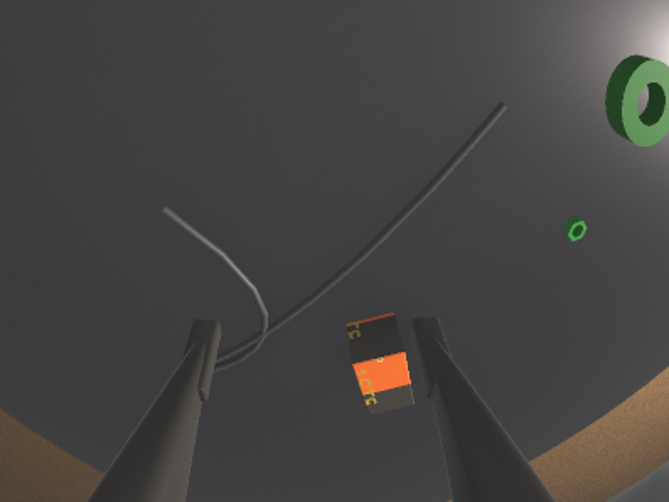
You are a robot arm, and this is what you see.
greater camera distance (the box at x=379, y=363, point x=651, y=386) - point x=651, y=386
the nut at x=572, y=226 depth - 27.8cm
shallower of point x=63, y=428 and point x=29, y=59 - point x=29, y=59
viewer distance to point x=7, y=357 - 32.7cm
